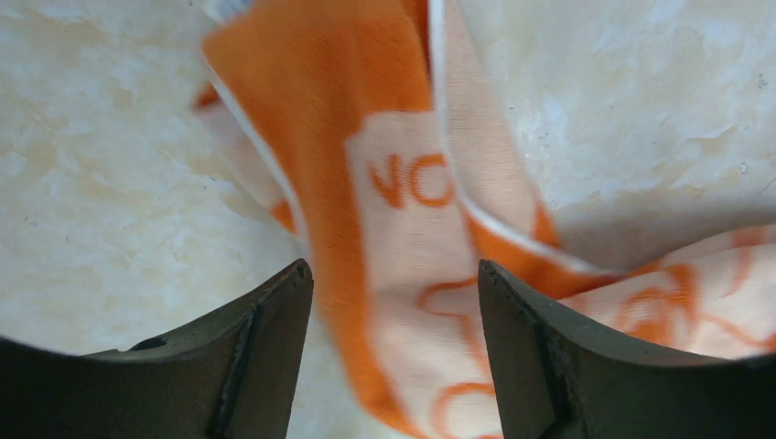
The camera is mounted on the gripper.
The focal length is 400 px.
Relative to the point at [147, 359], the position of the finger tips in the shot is higher.
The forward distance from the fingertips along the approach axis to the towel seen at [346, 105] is 75 millimeters.
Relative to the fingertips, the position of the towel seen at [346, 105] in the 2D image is higher.
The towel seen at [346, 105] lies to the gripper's left.
